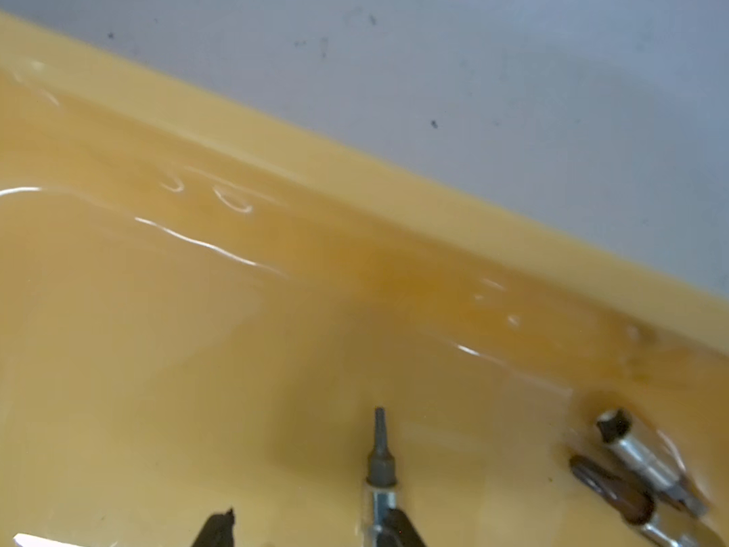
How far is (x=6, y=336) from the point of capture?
0.10 metres

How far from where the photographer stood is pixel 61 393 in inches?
4.04

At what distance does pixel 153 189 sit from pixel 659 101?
5.04 inches

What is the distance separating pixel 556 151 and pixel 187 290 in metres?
0.10

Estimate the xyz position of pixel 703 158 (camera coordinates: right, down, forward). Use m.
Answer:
(0.085, -0.027, 0.130)

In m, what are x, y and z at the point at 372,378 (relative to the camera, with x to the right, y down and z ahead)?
(0.001, 0.024, 0.114)

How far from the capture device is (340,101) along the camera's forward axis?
4.52 inches

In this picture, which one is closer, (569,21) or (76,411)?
(76,411)

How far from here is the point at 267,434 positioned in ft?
0.36

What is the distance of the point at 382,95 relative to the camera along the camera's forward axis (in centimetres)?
11.7

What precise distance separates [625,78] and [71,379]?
0.16 meters

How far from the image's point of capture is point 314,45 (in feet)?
0.37

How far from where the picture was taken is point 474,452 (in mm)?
118

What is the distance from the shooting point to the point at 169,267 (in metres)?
0.10

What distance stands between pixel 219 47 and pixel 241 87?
0.036 ft

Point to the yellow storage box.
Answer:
[150,91]
